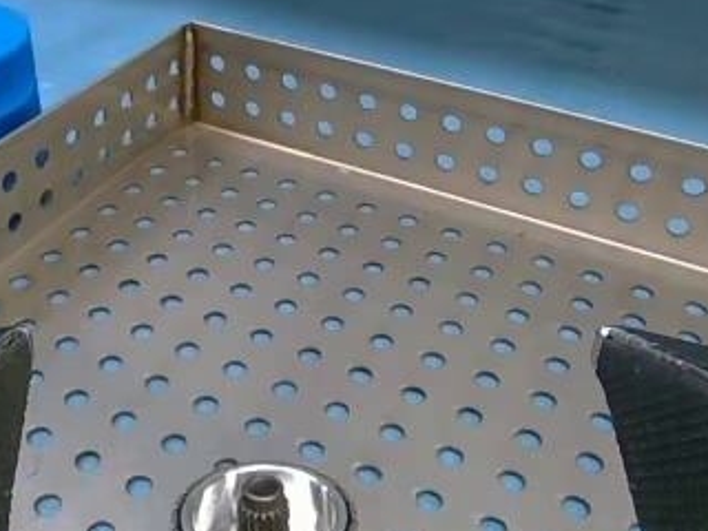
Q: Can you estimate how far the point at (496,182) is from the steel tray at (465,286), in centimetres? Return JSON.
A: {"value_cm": 5.1}
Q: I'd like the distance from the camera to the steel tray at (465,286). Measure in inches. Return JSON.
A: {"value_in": 10.2}
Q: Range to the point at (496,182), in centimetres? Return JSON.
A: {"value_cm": 29.5}
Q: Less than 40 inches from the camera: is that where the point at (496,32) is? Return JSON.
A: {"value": true}
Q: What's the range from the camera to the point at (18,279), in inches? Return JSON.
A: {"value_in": 9.7}
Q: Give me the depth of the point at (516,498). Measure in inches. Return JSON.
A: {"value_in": 7.9}
